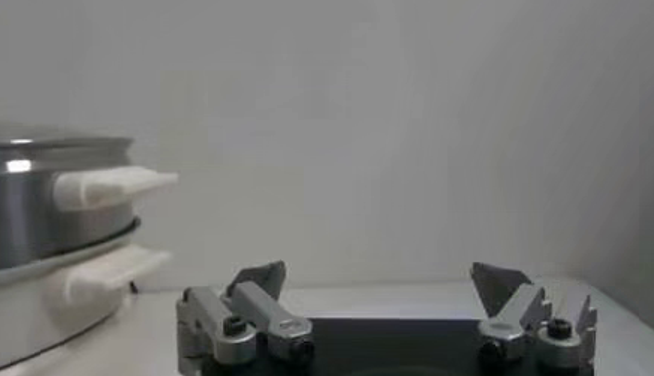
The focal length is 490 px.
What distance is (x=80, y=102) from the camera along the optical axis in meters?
0.705

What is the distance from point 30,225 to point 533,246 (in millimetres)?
614

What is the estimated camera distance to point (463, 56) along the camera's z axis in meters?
0.660

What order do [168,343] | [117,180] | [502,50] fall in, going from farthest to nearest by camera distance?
[502,50]
[168,343]
[117,180]

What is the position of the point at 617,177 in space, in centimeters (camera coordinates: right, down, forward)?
(41.5, -1.5, 67.2)

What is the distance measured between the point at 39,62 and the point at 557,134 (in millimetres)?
737

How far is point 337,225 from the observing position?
70.1cm

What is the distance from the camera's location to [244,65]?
2.233 feet

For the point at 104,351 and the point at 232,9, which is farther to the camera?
the point at 232,9

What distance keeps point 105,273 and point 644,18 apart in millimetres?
723

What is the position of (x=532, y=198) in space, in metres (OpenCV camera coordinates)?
(0.292, 0.015, 0.682)

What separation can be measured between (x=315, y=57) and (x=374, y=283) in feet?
1.077

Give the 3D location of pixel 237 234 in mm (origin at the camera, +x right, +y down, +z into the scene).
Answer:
(-126, 65, 711)

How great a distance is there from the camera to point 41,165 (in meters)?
0.306

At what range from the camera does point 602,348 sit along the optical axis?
475 millimetres

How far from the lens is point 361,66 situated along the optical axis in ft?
2.198

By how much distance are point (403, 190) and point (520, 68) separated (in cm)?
23.6

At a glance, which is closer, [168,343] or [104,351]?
[104,351]

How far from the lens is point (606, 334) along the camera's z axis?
1.643ft

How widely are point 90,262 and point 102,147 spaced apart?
0.261 feet

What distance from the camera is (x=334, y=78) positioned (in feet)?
2.213

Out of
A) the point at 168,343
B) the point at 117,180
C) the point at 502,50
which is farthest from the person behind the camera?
the point at 502,50
